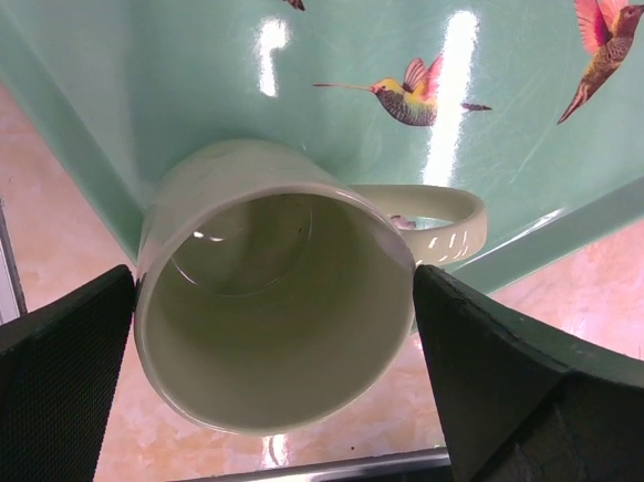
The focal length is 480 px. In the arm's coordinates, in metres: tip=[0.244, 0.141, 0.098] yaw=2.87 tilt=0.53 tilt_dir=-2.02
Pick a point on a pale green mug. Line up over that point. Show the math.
Pale green mug: at (277, 255)
Where the gripper would land: (257, 207)
Error right in the image ≈ 0.009 m
Error up in the image ≈ -0.024 m
Image right, in the arm's axes = (cos(yaw), sin(yaw)) = (cos(2.87), sin(2.87)) = (-0.963, 0.268)
Image up, in the arm's axes = (-sin(yaw), cos(yaw)) = (-0.268, -0.963)
Move = error right × image right + error up × image up = 0.009 × (-0.963, 0.268) + (-0.024) × (-0.268, -0.963) = (-0.002, 0.026) m
New position = tip + move = (0.244, 0.141) + (-0.002, 0.026) = (0.242, 0.167) m
Length of the move = √((-0.002)² + 0.026²) = 0.026 m
Lined up already (within 0.02 m)? 0.026 ≥ 0.02, so no
